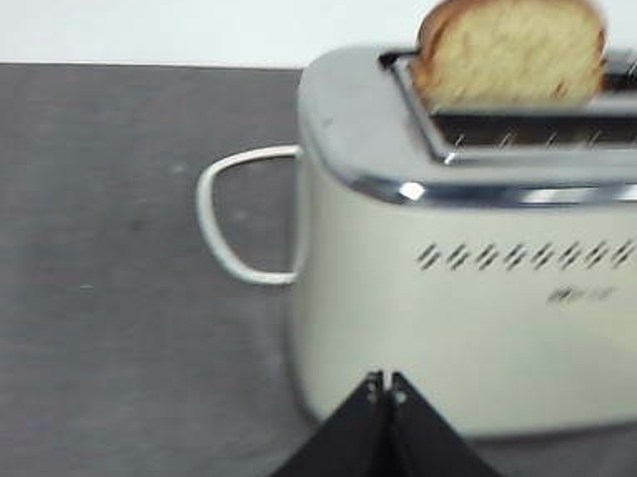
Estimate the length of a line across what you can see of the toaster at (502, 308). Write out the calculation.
Actual span ≈ 18.0 cm
Endpoints: (500, 435), (506, 107)
Span in the image = √((506 - 500)² + (435 - 107)²) = 328 px
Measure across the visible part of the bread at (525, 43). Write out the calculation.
Actual span ≈ 10.1 cm
Endpoints: (417, 46), (604, 42)
Span in the image = √((604 - 417)² + (46 - 42)²) = 187 px
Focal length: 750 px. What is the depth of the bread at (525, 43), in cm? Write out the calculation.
Depth = focal length × actual span / span in the image = 750 × 10.1 / 187 = 40.5 cm
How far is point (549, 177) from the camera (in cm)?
33.4
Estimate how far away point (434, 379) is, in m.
0.386
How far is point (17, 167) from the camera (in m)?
0.616
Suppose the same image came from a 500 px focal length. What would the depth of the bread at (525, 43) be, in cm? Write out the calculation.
Depth = focal length × actual span / span in the image = 500 × 10.1 / 187 = 27.0 cm
